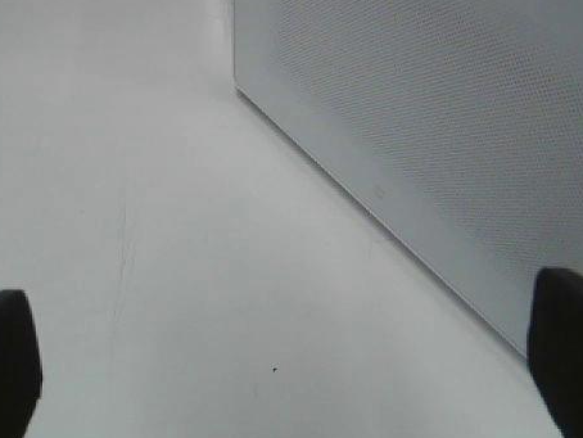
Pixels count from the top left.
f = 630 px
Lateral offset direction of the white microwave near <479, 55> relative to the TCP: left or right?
Easy: right.
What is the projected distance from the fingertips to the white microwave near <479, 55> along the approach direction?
Roughly 8.3in.
